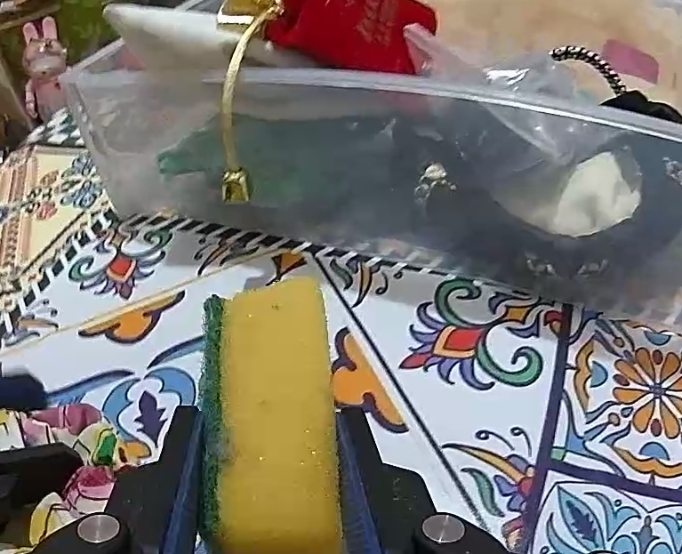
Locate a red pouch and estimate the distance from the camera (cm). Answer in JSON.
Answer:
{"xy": [351, 24], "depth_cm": 18.1}

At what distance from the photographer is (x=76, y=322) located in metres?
0.200

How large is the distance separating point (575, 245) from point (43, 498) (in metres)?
0.174

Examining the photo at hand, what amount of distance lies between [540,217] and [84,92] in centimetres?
17.7

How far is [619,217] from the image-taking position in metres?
0.145

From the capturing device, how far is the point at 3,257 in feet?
0.799

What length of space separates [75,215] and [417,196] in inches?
7.22

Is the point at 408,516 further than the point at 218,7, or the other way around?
the point at 218,7

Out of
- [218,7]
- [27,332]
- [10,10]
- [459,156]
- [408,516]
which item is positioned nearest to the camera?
[408,516]

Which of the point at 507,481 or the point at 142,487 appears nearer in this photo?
the point at 142,487

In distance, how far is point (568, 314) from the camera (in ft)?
0.575

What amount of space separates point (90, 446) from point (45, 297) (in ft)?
0.314

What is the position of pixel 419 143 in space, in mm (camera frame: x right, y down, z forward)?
(24, -39, 159)

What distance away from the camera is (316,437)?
0.109 m

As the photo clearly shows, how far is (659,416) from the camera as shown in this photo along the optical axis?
0.472 ft

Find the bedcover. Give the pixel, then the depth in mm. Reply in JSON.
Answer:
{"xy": [680, 415], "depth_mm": 143}

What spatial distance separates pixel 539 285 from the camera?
0.178 meters

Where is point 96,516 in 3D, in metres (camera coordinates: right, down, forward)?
(-0.037, 0.037, 0.074)

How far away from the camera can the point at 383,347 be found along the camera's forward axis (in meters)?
0.175
